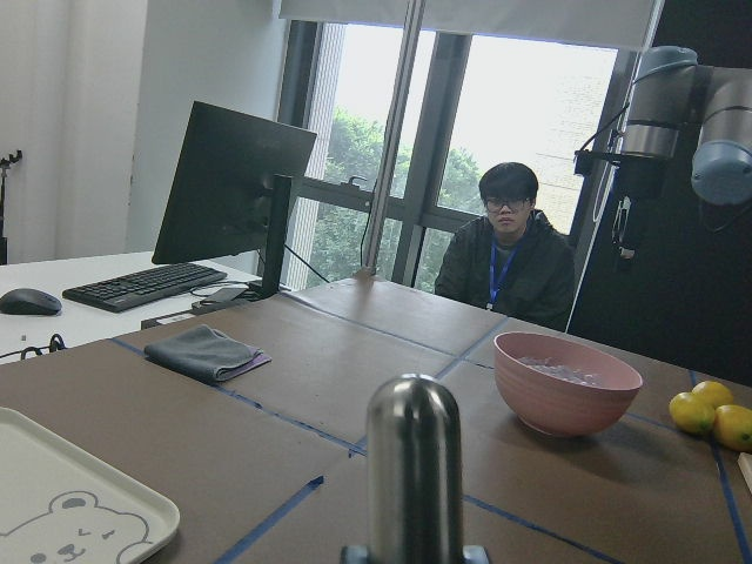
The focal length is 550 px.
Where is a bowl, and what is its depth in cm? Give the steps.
Location: (568, 388)
Opposite edges: (495, 369), (627, 406)
Apparent span = √((627 − 495)² + (406 − 369)²) = 137 px
Actual span ≈ 16.7 cm
Distance from the camera = focal length × actual span ÷ apparent span = 550 × 16.7 ÷ 137 = 67.0 cm
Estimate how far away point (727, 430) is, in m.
0.79
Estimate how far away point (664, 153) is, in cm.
82.5
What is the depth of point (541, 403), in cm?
68.2
